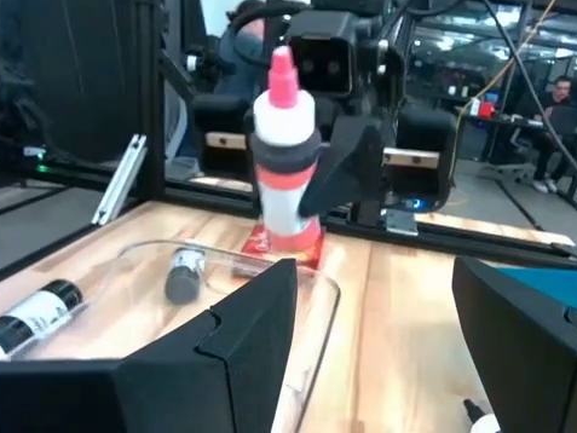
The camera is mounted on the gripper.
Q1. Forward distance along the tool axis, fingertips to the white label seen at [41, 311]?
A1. approximately 18.0 centimetres

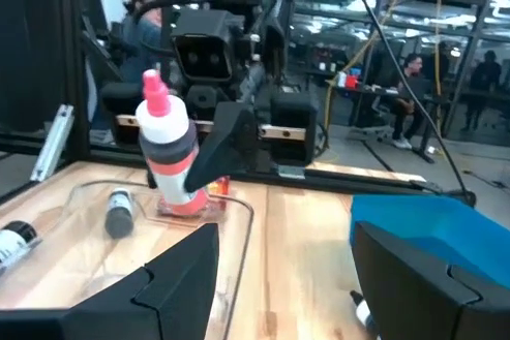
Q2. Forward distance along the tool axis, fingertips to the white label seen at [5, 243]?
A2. approximately 20.0 centimetres

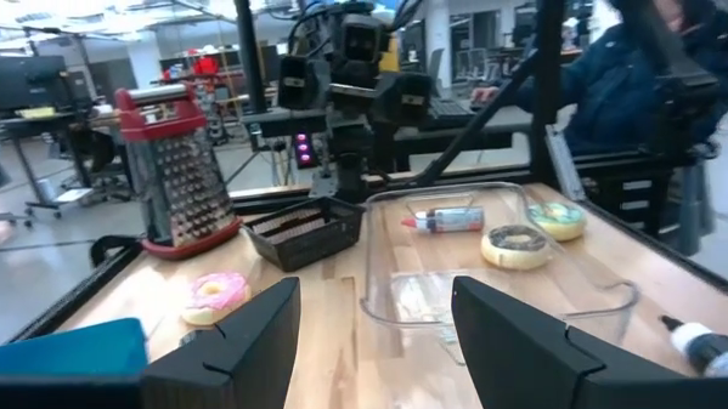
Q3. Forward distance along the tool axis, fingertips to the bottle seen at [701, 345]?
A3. approximately 14.4 centimetres

